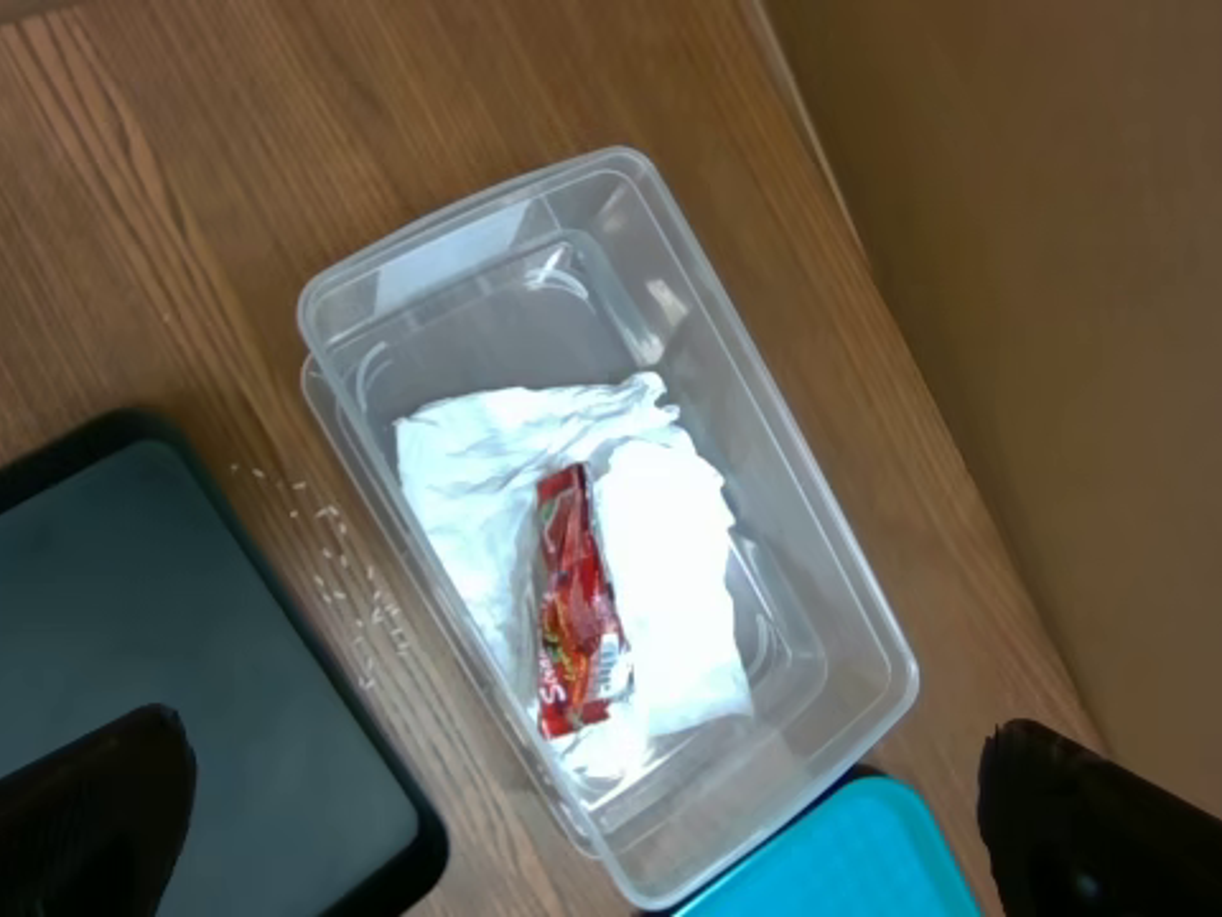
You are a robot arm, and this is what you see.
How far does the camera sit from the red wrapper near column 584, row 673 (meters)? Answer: around 0.410 m
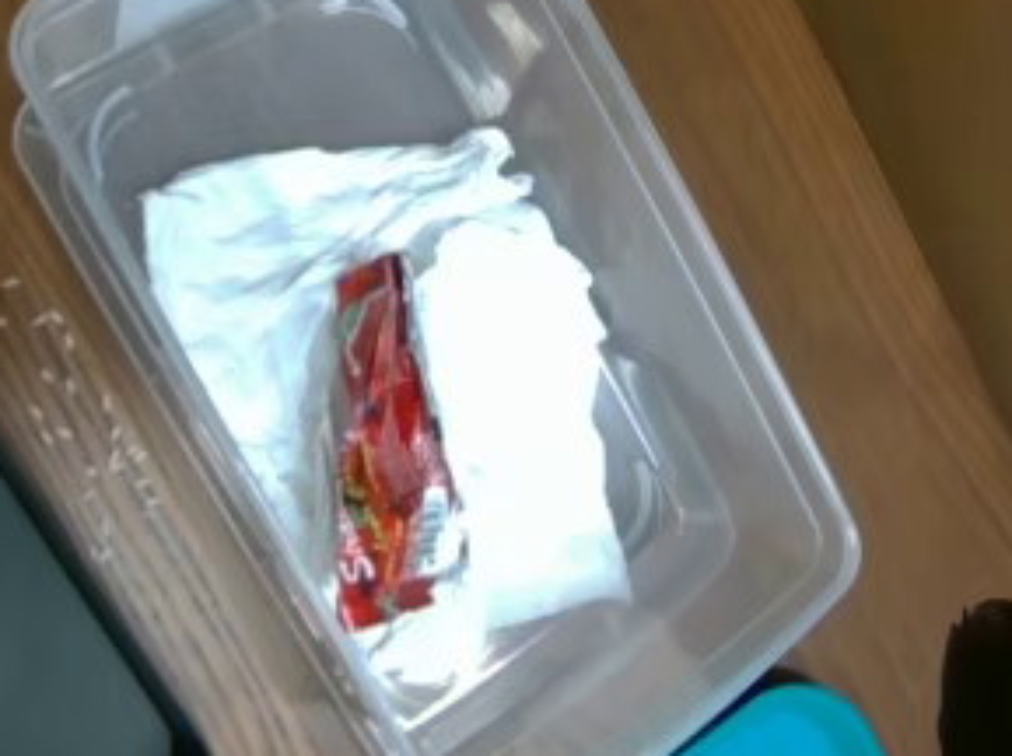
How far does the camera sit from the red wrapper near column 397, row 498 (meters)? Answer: around 0.413 m
